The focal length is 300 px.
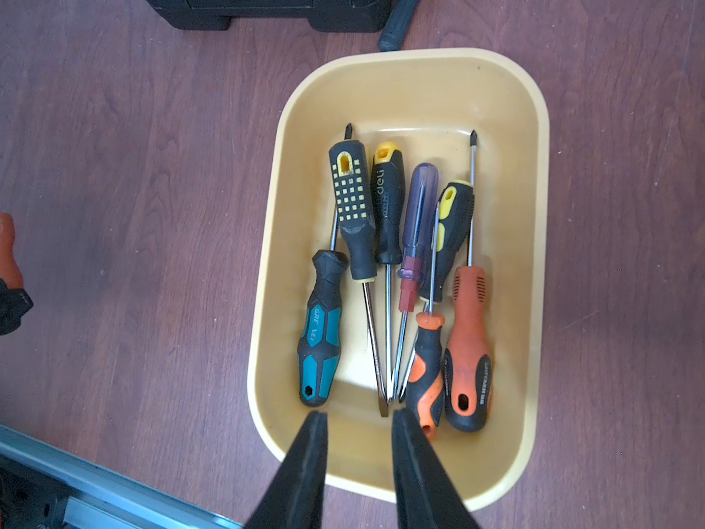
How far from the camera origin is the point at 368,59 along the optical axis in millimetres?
191

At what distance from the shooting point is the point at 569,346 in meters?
0.205

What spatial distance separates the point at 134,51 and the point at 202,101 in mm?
114

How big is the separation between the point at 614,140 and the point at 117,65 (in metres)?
0.485

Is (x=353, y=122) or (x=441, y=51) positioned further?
(x=353, y=122)

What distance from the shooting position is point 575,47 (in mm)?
224

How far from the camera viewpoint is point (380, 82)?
20.5 cm

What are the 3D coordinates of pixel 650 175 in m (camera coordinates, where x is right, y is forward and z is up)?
(0.215, 0.204, 0.060)

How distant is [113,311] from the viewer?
0.300m

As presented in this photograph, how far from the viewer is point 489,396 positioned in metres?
0.191

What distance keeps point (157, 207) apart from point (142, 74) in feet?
0.465

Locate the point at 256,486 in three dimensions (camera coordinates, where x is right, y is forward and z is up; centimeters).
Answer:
(-7.9, 25.0, -17.1)

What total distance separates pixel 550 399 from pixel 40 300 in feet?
1.584

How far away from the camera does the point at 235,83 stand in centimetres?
29.4

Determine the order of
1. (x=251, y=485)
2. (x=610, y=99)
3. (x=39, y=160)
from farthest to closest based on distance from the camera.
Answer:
(x=39, y=160), (x=251, y=485), (x=610, y=99)

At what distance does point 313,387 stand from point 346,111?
19.5cm

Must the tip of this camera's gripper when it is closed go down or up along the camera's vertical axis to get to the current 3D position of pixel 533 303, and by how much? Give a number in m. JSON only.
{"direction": "up", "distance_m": 0.030}

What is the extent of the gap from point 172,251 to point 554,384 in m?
0.340

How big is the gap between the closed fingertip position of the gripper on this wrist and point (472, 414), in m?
0.119

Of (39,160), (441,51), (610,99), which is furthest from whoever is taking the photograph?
(39,160)

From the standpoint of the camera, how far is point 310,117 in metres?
0.216

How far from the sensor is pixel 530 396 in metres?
0.149

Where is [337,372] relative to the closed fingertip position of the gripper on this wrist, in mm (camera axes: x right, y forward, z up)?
(-16, 143, -31)

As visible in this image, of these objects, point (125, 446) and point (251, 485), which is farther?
point (125, 446)

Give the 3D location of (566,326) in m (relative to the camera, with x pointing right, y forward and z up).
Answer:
(0.154, 0.207, -0.041)

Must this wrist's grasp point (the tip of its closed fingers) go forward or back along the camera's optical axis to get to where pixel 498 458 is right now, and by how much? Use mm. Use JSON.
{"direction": "forward", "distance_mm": 65}

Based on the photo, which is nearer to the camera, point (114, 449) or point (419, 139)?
point (419, 139)
